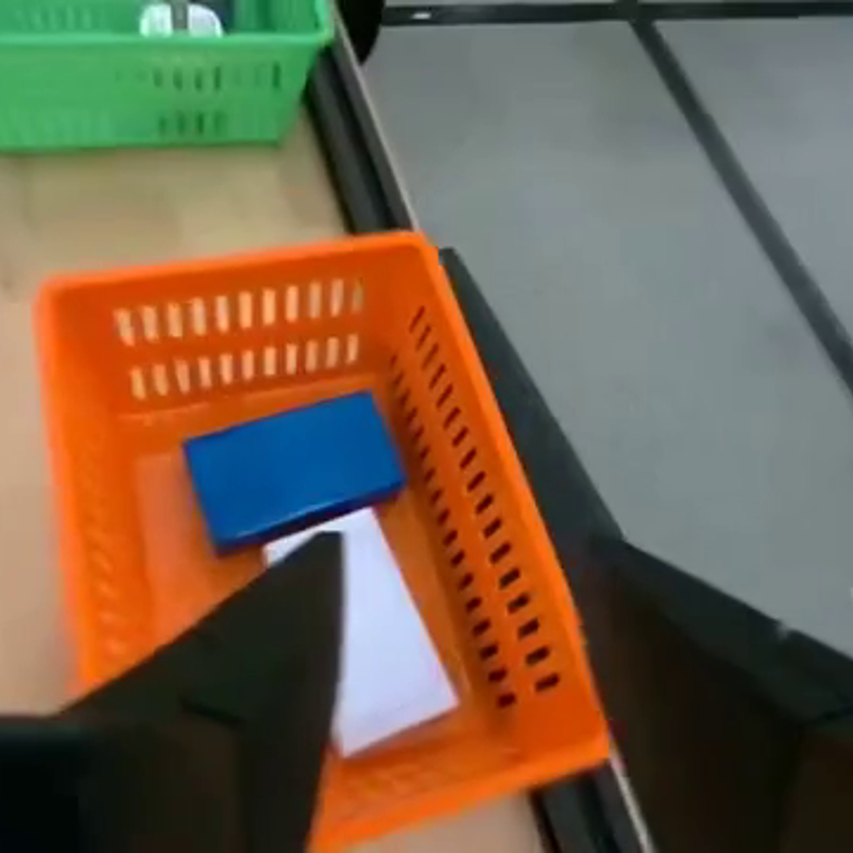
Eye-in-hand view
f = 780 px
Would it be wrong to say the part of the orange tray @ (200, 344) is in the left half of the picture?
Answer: No.
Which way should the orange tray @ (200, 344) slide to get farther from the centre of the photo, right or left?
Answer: Left.
